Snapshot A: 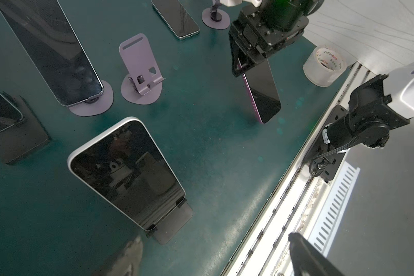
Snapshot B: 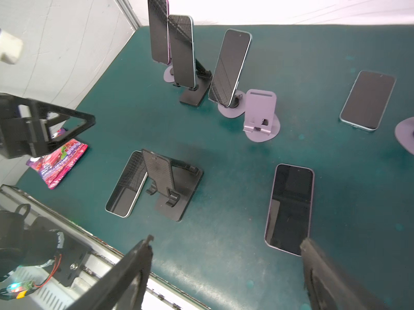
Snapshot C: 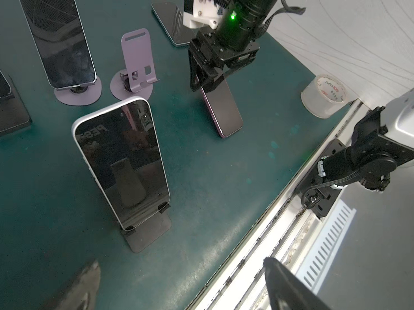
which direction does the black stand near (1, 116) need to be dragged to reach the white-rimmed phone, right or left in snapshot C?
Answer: Right
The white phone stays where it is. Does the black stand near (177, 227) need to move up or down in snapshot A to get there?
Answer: Up
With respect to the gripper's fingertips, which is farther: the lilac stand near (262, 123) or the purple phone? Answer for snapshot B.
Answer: The lilac stand
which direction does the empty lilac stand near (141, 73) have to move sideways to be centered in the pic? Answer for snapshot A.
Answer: Right
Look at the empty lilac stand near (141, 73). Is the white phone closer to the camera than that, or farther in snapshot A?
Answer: Closer
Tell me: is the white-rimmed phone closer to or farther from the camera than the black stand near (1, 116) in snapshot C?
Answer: Closer
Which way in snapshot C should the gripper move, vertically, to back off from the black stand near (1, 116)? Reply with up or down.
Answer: Down
